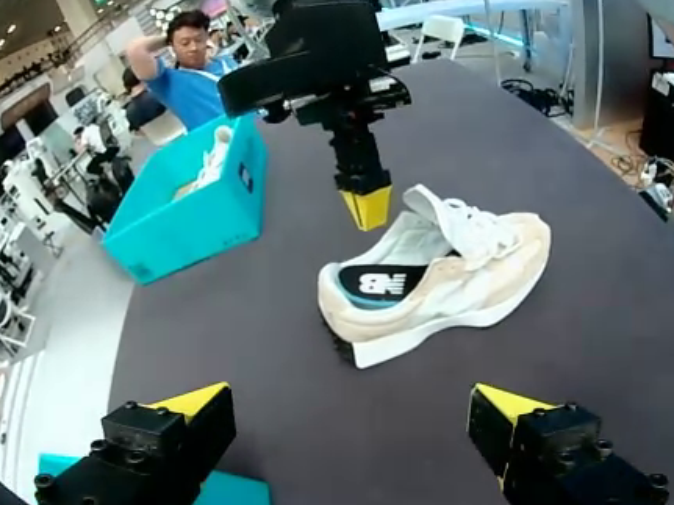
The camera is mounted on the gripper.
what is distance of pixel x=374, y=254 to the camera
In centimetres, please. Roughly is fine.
Pixel x=374, y=254 sits about 36 centimetres away.
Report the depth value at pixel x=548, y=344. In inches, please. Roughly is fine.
It's roughly 12 inches from the lens.
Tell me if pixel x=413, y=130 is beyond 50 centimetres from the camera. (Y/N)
Y
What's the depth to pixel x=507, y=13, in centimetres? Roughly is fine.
Approximately 281 centimetres.
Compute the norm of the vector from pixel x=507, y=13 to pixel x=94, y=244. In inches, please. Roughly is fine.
Around 176 inches.
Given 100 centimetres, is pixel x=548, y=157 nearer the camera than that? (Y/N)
Y
